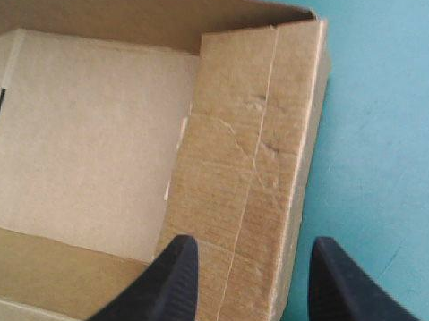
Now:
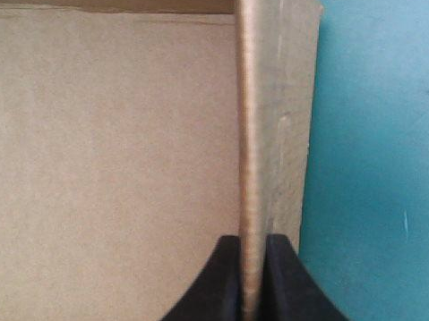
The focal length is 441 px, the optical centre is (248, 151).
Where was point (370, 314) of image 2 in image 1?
[344, 241]
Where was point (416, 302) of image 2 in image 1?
[370, 230]
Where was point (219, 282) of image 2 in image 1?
on the gripper
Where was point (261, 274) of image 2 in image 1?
on the gripper
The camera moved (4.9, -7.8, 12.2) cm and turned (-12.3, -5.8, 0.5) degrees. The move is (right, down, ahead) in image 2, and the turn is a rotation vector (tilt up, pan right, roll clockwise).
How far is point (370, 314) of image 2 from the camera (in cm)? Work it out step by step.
Match in image 1: (344, 241)
Lens distortion: small
With the camera's turn undone = (344, 241) rotated by (12.3, 5.8, -0.5) degrees = (390, 145)
Disparity in y = 145 - 314 = -169 px
Pixels from centre = 145 - 151 = -6 px
Depth = (focal length · move down - pixels from centre · move ahead) / disparity = (441 · (-7.8) - (-6) · 12.2) / (-169) = (-3439.8 - (-73.2)) / (-169) = -3366.6 / (-169) = 19.9 cm
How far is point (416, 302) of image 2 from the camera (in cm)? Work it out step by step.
Match in image 1: (370, 230)
Lens distortion: small
With the camera's turn undone = (370, 230) rotated by (12.3, 5.8, -0.5) degrees = (418, 134)
Disparity in y = 134 - 302 = -168 px
Pixels from centre = 134 - 151 = -17 px
Depth = (focal length · move down - pixels from centre · move ahead) / disparity = (441 · (-7.8) - (-17) · 12.2) / (-168) = (-3439.8 - (-207.4)) / (-168) = -3232.4 / (-168) = 19.2 cm
